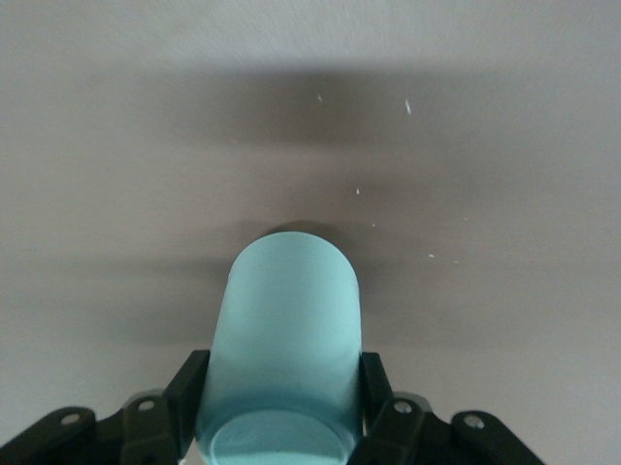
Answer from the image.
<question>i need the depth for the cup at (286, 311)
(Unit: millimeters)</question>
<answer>Somewhere near 148 millimeters.</answer>
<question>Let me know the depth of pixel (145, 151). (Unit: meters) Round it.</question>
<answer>0.18 meters.</answer>
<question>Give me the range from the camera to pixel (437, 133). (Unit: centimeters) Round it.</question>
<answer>Depth: 18 centimeters.</answer>
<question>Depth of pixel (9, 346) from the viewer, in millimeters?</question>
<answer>Approximately 240 millimeters.</answer>
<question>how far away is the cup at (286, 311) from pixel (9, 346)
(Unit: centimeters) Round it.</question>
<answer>Straight line: 21 centimeters.</answer>
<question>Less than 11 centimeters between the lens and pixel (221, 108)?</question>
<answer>no</answer>
